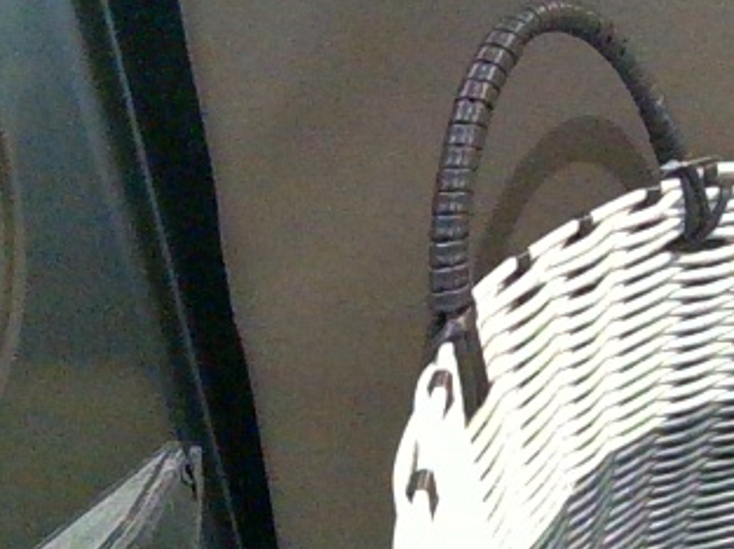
Input: The spot at <411, 540> or the spot at <723, 320>, farther from camera? Tell me briefly.
Output: That would be the spot at <723, 320>.
Input: The spot at <716, 170> or the spot at <31, 339>, farther from camera? Tell me briefly.
Output: That would be the spot at <31, 339>.
Input: From the camera, how far is the spot at <111, 233>? Tell me briefly.
Output: 0.414 m, roughly.
Input: What's the z-distance of the spot at <603, 371> from the camera? Tell me briefly.
Output: It's about 0.367 m away.
Input: Judging from the image, how far is the spot at <575, 514> from the spot at <603, 371>? Tell me briefly.
Output: They're about 0.067 m apart.
Input: What is the distance between the camera and the spot at <575, 514>? Tell me briefly.
Output: Roughly 0.391 m.
